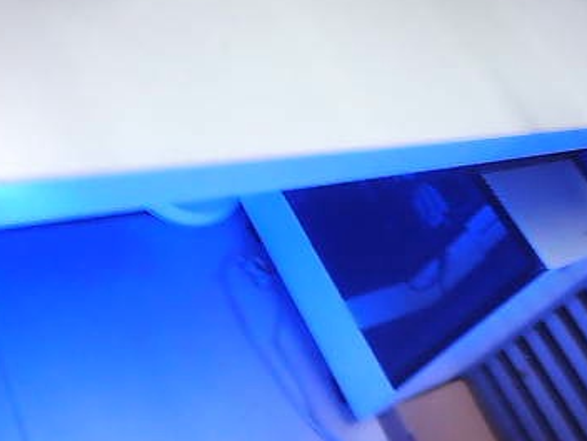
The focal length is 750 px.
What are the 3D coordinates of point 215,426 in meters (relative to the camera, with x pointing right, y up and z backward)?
(-0.106, -0.287, -1.087)

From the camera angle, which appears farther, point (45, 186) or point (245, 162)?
point (245, 162)

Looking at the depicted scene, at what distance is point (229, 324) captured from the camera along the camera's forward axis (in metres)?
1.198

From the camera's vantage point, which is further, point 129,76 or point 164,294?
point 164,294

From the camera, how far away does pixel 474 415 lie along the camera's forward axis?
128.0 cm

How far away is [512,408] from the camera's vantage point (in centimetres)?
125.1

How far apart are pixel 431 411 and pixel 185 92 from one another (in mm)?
1031

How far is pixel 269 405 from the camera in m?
1.143

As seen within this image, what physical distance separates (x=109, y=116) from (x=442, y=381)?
3.462 feet

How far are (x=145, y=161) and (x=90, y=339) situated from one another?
2.811 ft

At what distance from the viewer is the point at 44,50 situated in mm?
289

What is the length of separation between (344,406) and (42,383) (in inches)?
17.60

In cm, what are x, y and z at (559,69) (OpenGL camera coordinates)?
(18.4, 10.5, -50.8)

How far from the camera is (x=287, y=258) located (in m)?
1.249

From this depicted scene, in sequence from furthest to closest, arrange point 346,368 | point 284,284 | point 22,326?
point 284,284 → point 346,368 → point 22,326

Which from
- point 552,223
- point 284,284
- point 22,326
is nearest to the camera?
point 552,223

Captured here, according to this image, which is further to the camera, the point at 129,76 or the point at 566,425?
the point at 566,425

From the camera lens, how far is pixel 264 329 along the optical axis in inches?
47.98

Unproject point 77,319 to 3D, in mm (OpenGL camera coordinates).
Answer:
(-299, -137, -1099)

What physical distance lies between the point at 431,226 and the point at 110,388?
1.582 feet

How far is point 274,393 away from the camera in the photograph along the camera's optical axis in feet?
3.798

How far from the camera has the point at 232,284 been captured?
4.095ft

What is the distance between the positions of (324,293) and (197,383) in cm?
23.0
